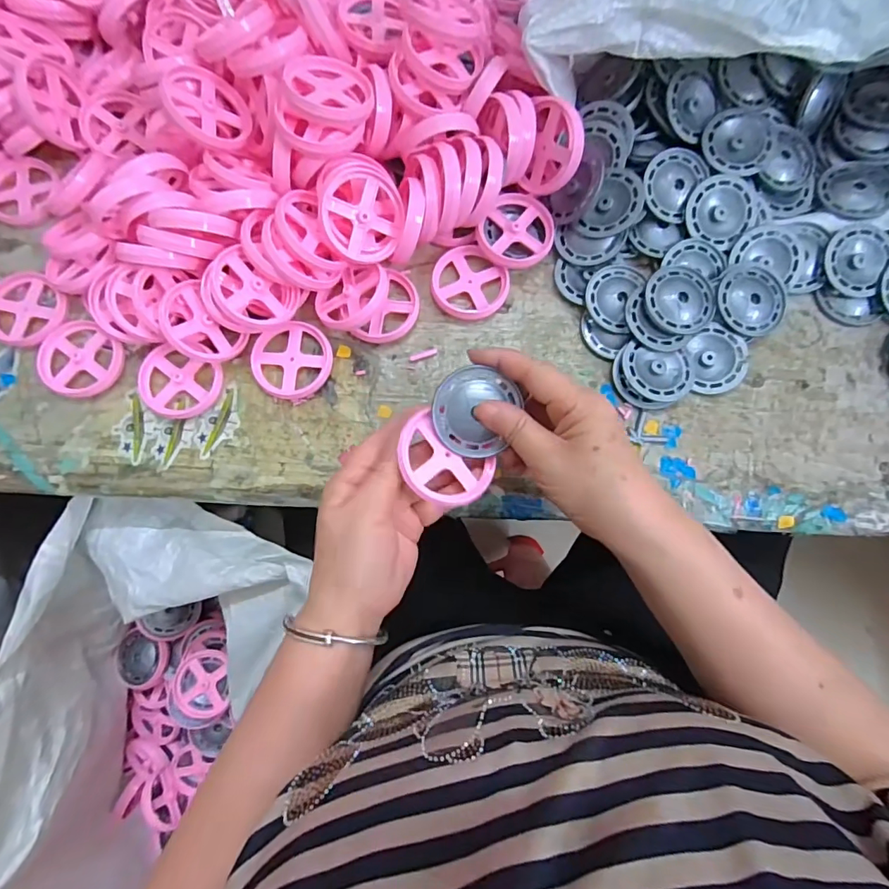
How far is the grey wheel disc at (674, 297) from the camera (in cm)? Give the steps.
Edges: (644, 300), (714, 300)
Physical size ≈ 5.6 cm
Size in the image = 714 - 644 = 70 px
Focal length ≈ 480 px
Depth = focal length × physical size / size in the image = 480 × 5.6 / 70 = 38.4 cm
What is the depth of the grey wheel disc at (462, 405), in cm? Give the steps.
Edges: (477, 365), (477, 459)
Physical size ≈ 6.0 cm
Size in the image = 459 - 365 = 94 px
Depth = focal length × physical size / size in the image = 480 × 6.0 / 94 = 30.6 cm
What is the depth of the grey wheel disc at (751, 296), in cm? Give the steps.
Edges: (750, 263), (750, 337)
Physical size ≈ 6.0 cm
Size in the image = 337 - 263 = 74 px
Depth = focal length × physical size / size in the image = 480 × 6.0 / 74 = 38.9 cm
